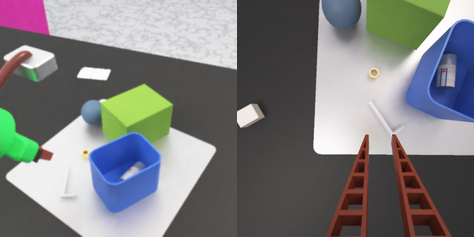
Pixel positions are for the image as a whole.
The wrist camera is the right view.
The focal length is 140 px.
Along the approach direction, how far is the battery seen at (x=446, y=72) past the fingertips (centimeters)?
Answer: approximately 10.3 centimeters
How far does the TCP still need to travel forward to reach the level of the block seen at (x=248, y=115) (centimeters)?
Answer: approximately 6.6 centimeters
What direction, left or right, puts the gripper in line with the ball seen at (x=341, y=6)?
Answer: left
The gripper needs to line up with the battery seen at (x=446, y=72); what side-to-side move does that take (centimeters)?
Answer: right by 10.5 centimeters
